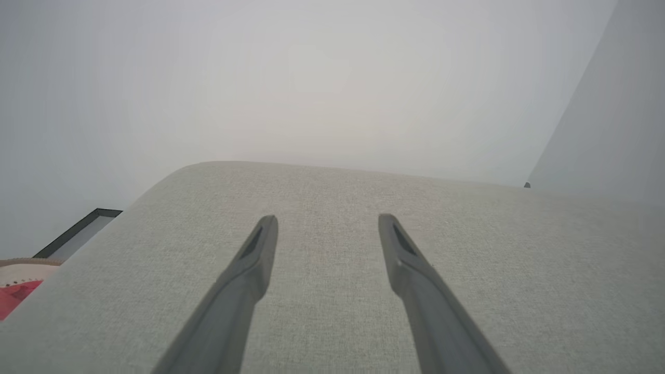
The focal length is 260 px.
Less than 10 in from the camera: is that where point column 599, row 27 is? No
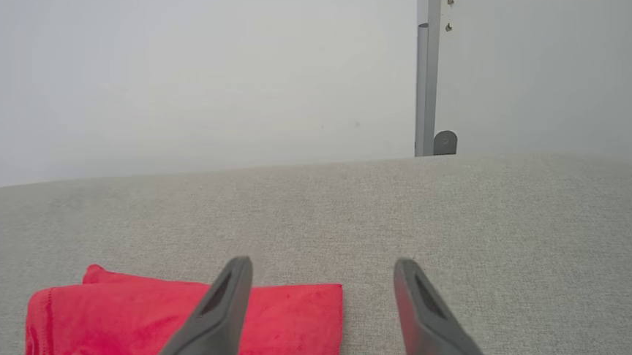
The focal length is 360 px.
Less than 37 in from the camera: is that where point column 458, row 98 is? Yes
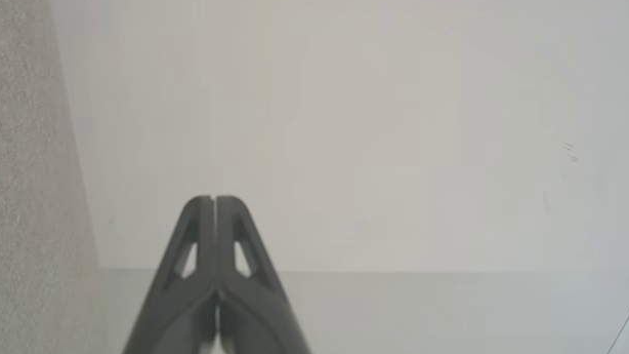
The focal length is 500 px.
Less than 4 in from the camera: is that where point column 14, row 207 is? No
